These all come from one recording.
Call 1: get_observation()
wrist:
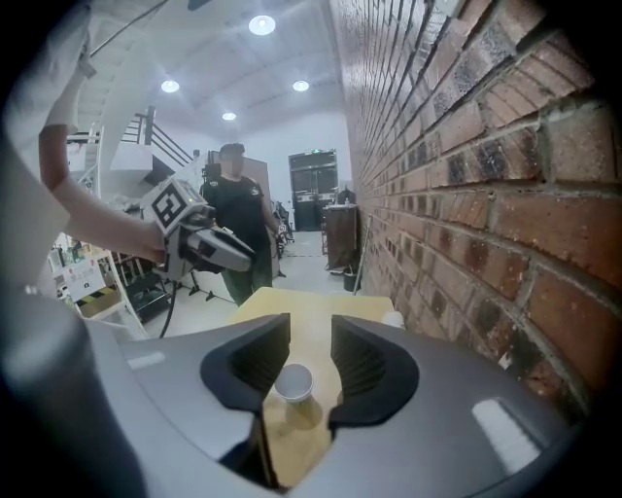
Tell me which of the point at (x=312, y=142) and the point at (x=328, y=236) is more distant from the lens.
point at (x=312, y=142)
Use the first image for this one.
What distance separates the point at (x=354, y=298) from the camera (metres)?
0.58
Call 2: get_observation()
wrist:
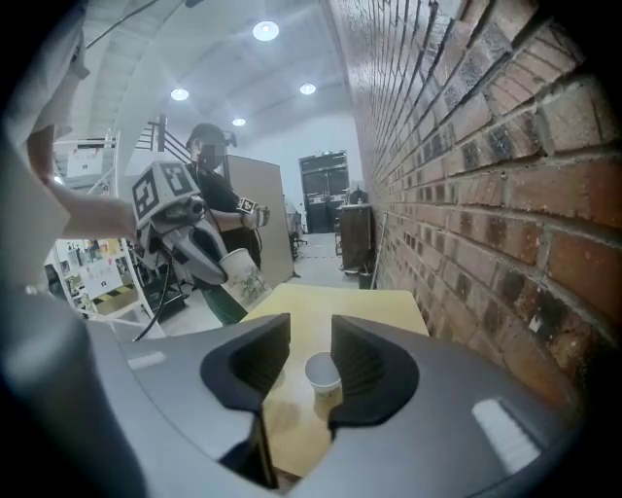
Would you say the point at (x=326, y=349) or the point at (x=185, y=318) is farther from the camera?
point at (x=185, y=318)
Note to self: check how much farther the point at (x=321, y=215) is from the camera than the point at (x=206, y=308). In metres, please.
3.84
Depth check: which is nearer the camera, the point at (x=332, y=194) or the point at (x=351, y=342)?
point at (x=351, y=342)
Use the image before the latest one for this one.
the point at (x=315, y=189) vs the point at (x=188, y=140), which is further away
point at (x=315, y=189)
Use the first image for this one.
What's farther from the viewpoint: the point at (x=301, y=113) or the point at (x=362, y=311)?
point at (x=301, y=113)
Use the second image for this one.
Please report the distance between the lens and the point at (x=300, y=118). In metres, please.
4.52
